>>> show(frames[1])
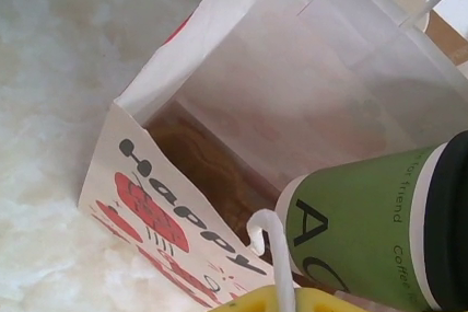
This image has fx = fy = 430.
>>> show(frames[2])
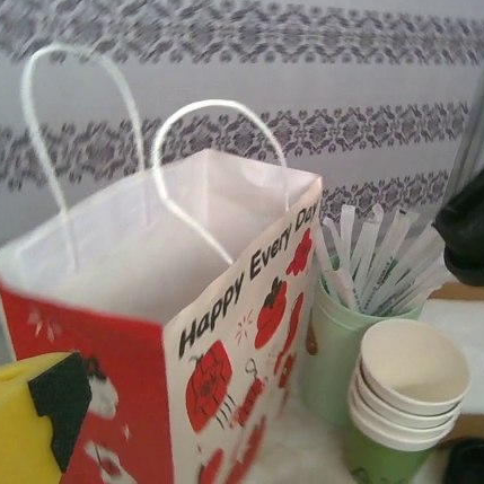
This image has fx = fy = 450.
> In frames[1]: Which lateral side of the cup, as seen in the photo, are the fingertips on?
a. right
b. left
b
